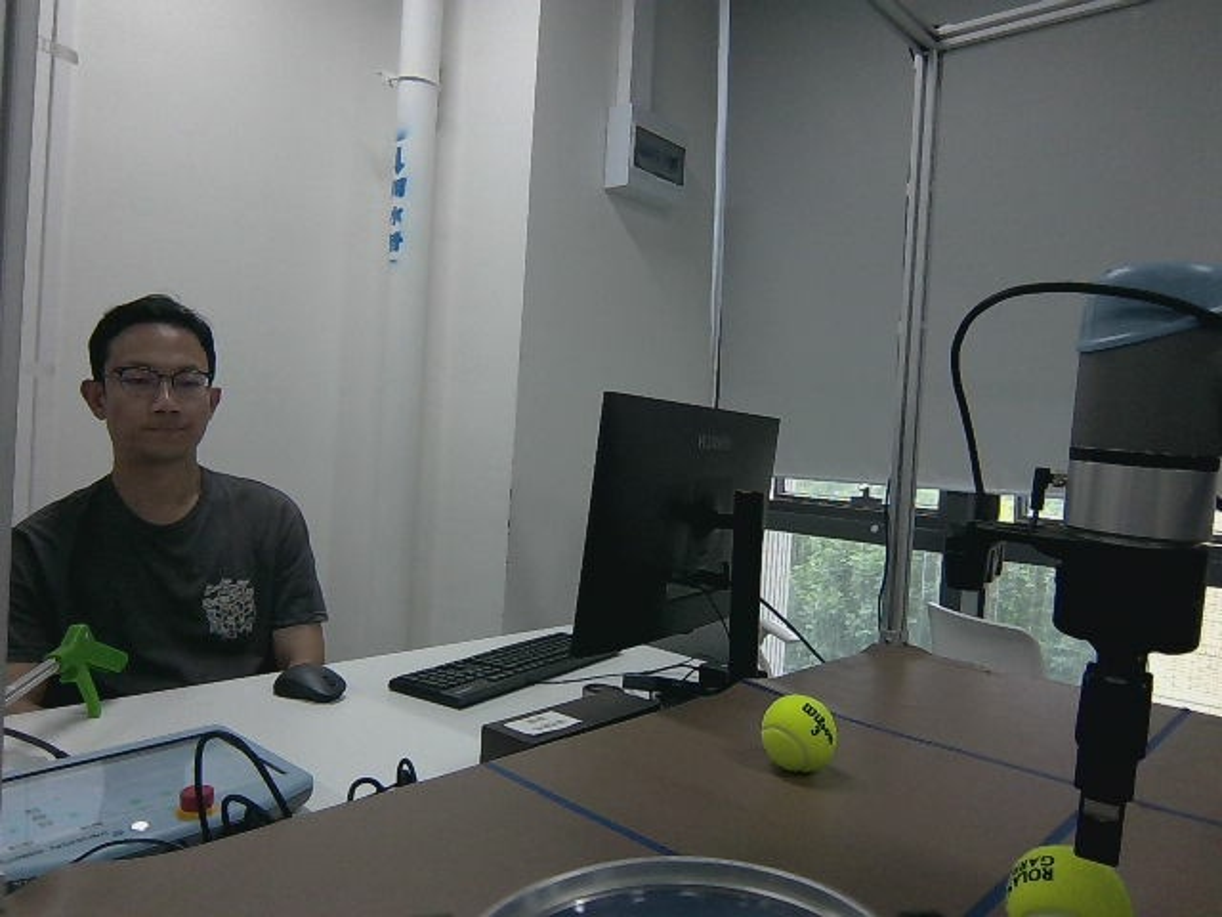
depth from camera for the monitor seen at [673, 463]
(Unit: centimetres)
~115.8 cm.
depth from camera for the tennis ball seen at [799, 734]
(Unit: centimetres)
~79.4 cm.
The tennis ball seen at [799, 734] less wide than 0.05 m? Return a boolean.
False
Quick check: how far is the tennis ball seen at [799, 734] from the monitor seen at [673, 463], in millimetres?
~446 mm.
